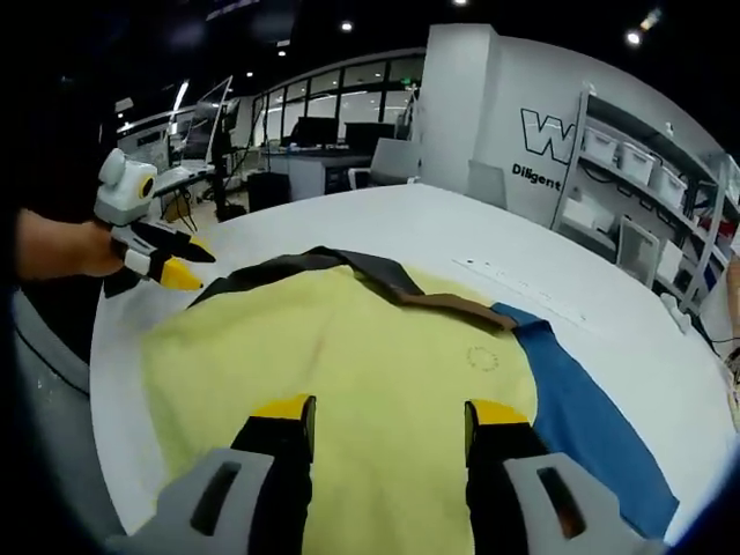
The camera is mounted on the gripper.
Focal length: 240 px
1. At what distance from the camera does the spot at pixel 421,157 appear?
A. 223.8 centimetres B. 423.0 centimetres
A
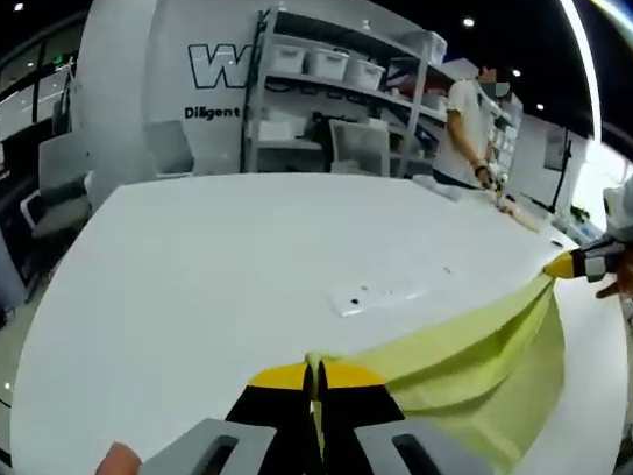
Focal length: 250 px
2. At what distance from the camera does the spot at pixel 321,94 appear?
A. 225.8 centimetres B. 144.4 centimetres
A
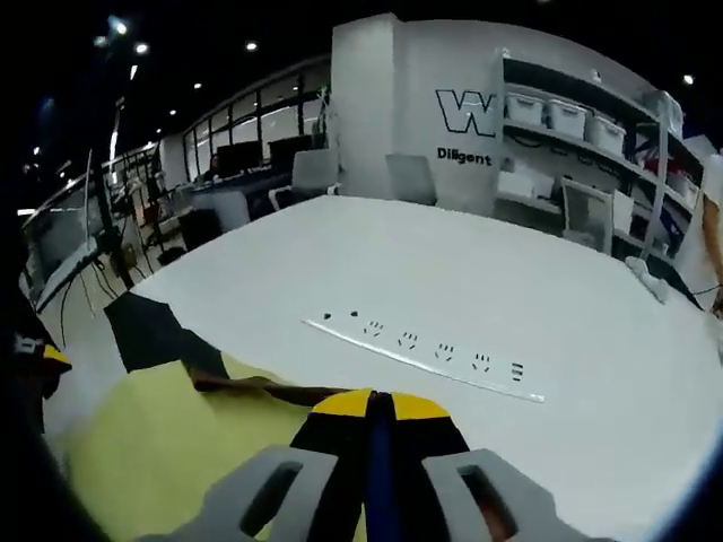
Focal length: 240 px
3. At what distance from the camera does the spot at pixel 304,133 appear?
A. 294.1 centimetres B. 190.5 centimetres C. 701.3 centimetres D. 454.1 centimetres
A
